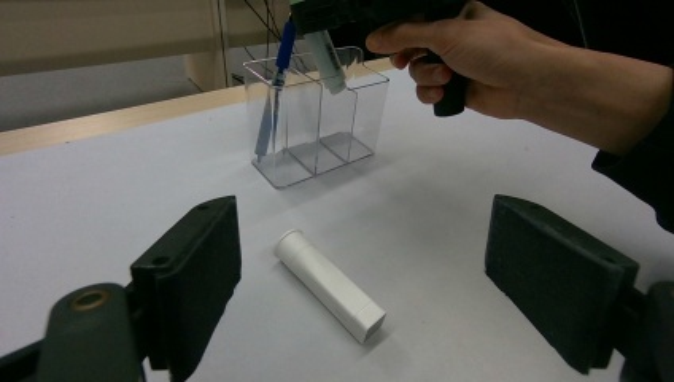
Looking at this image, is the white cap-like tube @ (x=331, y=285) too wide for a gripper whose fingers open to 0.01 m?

yep

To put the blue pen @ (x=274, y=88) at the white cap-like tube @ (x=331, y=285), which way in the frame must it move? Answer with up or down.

down

